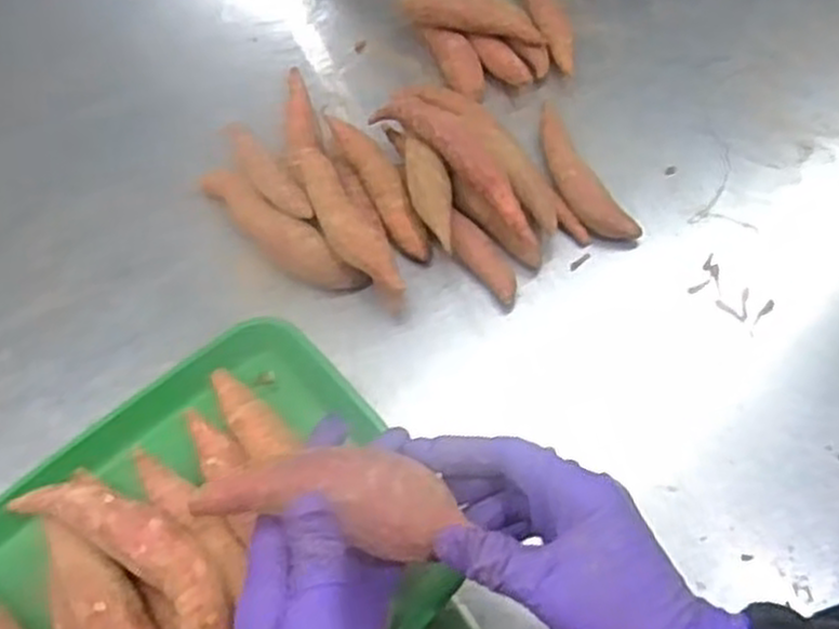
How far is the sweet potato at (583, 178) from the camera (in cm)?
71.1
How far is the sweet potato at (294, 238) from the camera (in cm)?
68.8
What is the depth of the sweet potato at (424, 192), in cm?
67.9
